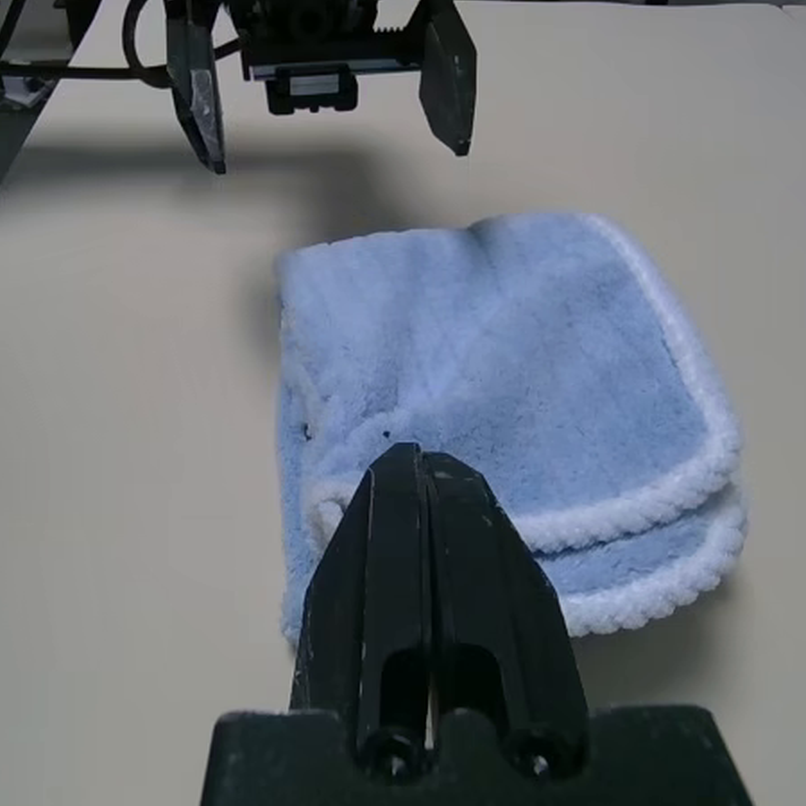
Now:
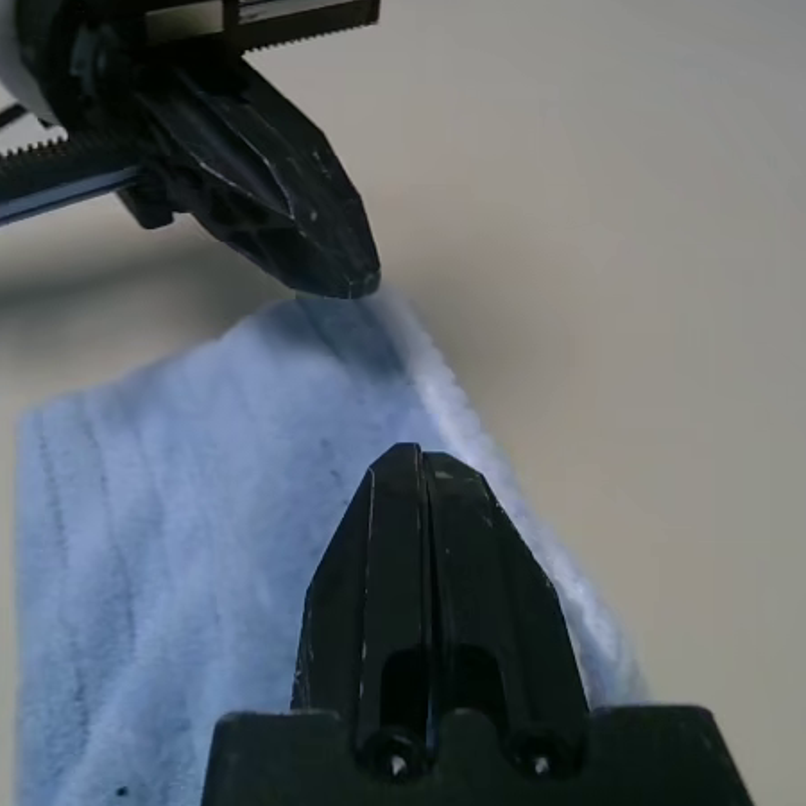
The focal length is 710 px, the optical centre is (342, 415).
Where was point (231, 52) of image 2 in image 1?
moved
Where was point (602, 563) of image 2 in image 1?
[748, 446]
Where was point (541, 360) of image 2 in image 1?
[716, 315]
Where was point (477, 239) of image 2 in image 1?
[673, 223]
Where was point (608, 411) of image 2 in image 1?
[764, 358]
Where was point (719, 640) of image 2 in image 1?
out of view
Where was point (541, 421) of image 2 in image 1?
[712, 353]
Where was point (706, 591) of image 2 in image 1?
out of view
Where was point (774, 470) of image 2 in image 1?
out of view
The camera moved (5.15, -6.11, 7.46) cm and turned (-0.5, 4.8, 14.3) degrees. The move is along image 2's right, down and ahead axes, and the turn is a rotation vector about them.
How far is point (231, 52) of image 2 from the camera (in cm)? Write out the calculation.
In image 1: it moved, so can't triangulate
Depth by eye: about 17.9 cm
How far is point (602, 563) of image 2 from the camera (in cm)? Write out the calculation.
In image 1: (748, 446)
Lens distortion: small
Corrected for the turn = (748, 446) rotated by (0.5, -4.8, -14.3) degrees = (668, 349)
Shift in y = 349 - 563 = -214 px
Pixels from centre = 349 - 415 = -66 px
Depth = (focal length * move down - pixels from centre * move ahead) / shift = (710 * (-6.11) - (-66) * 7.46) / (-214) = (-4338.1 - (-492.36)) / (-214) = -3845.74 / (-214) = 18.0 cm
